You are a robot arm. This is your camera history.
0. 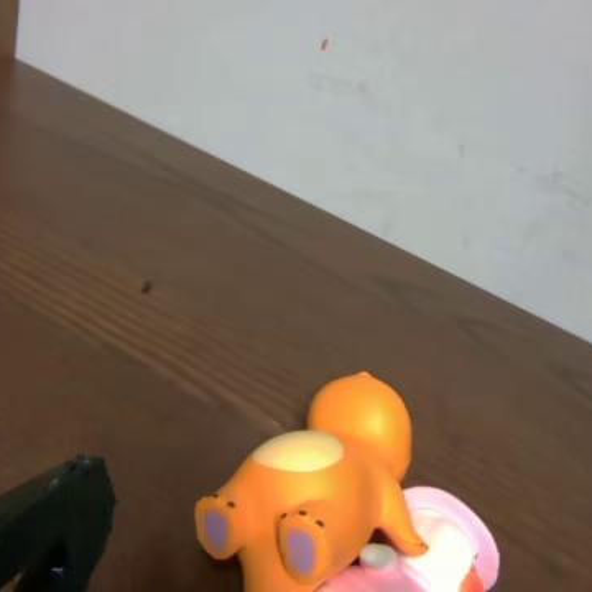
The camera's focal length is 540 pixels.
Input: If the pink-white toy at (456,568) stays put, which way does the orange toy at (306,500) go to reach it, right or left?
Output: Right
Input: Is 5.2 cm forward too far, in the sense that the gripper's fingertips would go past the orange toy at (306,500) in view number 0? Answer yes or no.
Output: No
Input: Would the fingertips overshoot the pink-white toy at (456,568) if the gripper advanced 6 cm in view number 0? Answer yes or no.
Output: No
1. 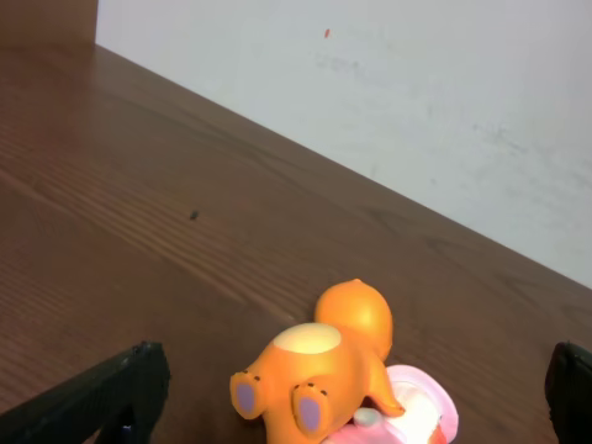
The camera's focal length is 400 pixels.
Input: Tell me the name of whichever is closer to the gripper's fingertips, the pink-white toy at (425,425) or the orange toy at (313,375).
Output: The orange toy
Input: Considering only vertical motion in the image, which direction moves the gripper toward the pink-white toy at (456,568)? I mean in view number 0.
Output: Down
